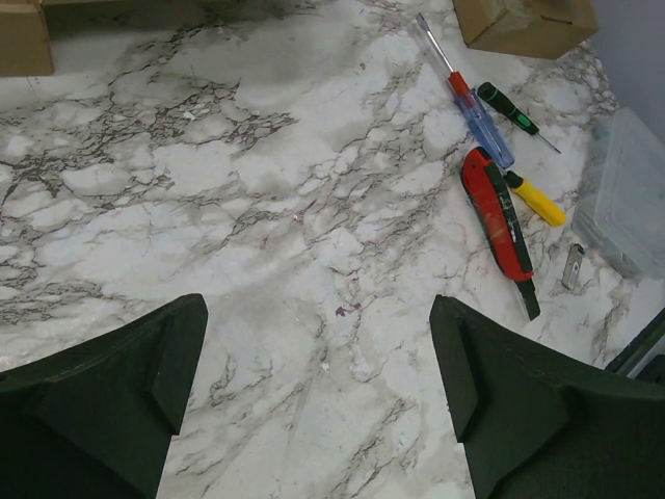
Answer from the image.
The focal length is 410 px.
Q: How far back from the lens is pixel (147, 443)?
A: 104 mm
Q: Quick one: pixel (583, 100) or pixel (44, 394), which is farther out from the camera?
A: Pixel (583, 100)
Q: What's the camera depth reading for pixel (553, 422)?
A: 69 mm
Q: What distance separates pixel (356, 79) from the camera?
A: 398 mm
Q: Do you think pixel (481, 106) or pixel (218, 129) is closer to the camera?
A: Pixel (218, 129)
